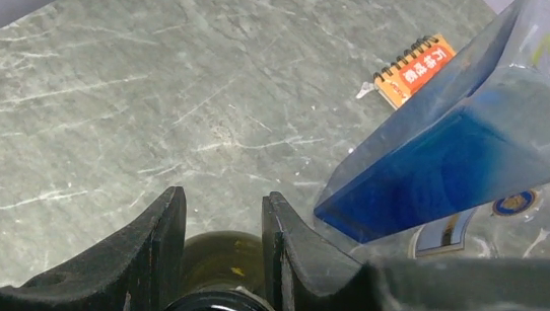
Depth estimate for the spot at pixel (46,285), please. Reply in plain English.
Close to 2.8 inches.
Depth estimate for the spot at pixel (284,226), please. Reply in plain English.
Close to 4.3 inches.
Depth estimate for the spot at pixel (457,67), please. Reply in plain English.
Close to 9.0 inches.
